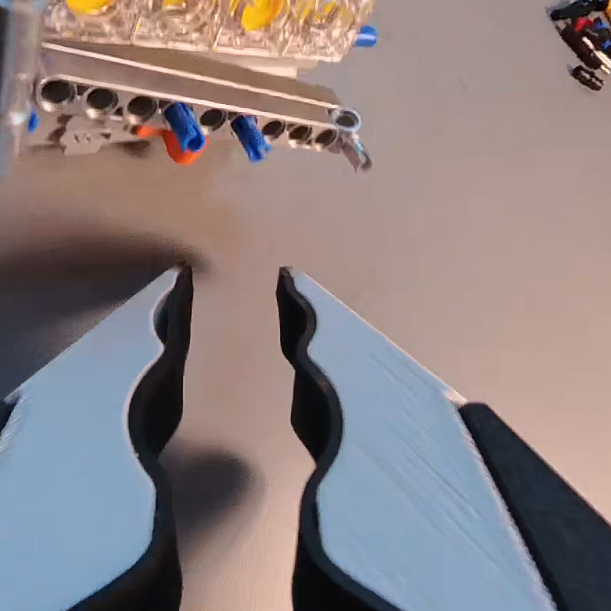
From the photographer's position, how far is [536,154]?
263 millimetres

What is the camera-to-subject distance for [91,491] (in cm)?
7.7

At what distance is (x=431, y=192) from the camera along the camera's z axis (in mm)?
220

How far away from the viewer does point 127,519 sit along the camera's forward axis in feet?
0.240

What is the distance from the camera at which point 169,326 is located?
11.6 cm

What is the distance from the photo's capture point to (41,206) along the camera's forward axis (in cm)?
13.9

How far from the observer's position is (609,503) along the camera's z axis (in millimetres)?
228

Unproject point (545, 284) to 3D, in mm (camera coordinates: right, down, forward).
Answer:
(86, -6, 243)

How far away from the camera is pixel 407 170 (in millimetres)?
216

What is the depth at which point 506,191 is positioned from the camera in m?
0.245

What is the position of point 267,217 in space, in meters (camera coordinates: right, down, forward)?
(-0.012, -0.023, 0.177)
